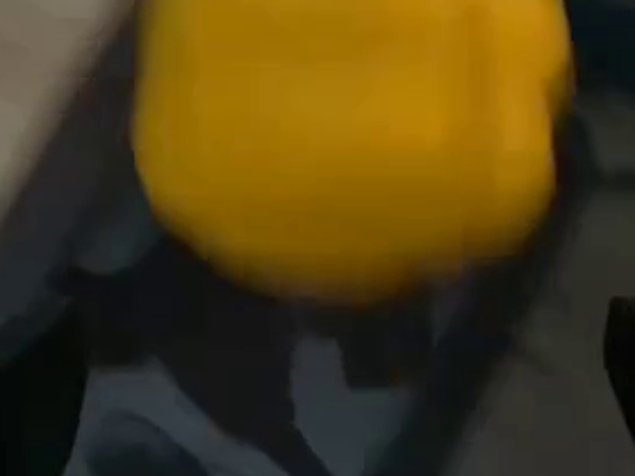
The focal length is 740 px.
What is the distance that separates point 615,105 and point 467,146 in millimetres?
109

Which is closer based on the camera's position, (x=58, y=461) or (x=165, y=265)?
(x=58, y=461)

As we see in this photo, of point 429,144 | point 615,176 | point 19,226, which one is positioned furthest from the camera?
point 615,176

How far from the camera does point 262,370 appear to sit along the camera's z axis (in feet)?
0.668

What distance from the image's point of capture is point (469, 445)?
21.1 cm

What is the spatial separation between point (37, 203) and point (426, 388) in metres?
0.118

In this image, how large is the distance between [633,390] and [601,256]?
0.393 feet

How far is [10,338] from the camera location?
0.088m

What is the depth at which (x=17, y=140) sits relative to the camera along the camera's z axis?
19.5 centimetres

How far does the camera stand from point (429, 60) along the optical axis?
0.128 meters

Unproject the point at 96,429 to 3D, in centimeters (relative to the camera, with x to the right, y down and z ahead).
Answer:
(-5.9, 5.1, 19.8)

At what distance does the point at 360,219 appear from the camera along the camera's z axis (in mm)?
132

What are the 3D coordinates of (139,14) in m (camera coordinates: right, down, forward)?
(-0.049, -0.061, 0.198)

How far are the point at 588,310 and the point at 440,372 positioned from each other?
0.046 meters

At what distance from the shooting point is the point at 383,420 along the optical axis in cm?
20.8

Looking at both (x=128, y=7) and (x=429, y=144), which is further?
(x=128, y=7)

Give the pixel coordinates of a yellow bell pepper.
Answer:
[344, 83]

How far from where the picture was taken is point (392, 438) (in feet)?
0.684
